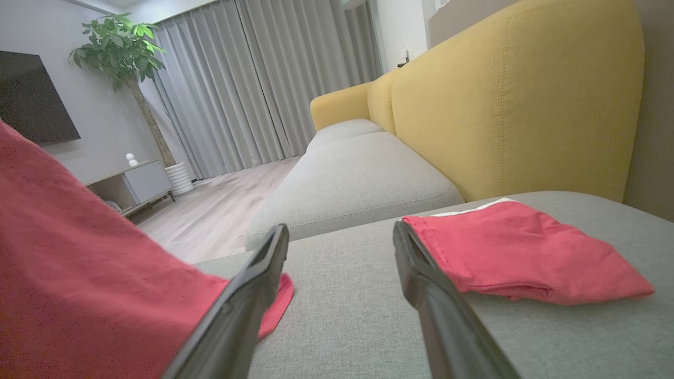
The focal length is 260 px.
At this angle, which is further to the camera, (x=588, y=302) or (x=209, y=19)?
(x=209, y=19)

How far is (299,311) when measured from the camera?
27.5 cm

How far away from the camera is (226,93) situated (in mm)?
3410

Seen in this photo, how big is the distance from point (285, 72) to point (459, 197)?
132.61 inches

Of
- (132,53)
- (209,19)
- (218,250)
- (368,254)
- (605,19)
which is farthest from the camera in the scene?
(209,19)

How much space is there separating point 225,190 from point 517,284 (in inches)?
113.88

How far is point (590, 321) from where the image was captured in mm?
195

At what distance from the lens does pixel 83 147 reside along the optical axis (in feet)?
7.481

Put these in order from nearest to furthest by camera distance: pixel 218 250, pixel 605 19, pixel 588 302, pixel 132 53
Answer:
pixel 588 302
pixel 605 19
pixel 218 250
pixel 132 53

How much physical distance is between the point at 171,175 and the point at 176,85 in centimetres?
134.3

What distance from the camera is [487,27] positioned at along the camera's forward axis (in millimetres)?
507

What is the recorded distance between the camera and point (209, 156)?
3706 millimetres

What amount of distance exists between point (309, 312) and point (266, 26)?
3.812 meters

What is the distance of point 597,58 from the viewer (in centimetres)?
43.5

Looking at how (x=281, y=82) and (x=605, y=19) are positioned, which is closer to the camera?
(x=605, y=19)

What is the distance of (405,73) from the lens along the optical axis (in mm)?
1137

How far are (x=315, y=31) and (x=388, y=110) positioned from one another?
7.572 ft

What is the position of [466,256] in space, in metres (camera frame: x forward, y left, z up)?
(0.244, -0.122, -0.043)

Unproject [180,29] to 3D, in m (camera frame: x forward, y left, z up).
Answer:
(3.140, 1.955, 2.265)

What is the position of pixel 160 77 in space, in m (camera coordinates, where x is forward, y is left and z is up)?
(3.333, 2.317, 1.758)

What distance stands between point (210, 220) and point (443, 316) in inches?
83.47

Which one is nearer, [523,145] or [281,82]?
[523,145]

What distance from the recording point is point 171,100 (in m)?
3.436
